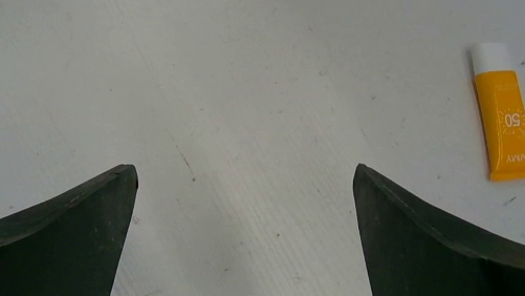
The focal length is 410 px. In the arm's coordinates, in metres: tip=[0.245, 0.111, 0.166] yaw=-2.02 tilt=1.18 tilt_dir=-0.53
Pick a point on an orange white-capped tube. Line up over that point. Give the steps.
Orange white-capped tube: pixel (508, 125)
Going straight down, the gripper lands at: (211, 212)
Gap right in the image ~ 0.236 m
Gap up in the image ~ 0.072 m
Image right, in the arm's axes = (cos(yaw), sin(yaw)) = (cos(-2.02), sin(-2.02)) = (-0.434, -0.901)
Image up, in the arm's axes = (-sin(yaw), cos(yaw)) = (0.901, -0.434)
Move = gap right * image right + gap up * image up = 0.236 * (-0.434, -0.901) + 0.072 * (0.901, -0.434) = (-0.038, -0.244) m
Target = tip + move = (0.245, 0.111) + (-0.038, -0.244) = (0.207, -0.133) m
Distance to move = sqrt((-0.038)**2 + (-0.244)**2) = 0.247 m
Lined up to begin with (within 0.02 m)? 0.247 >= 0.02, so no
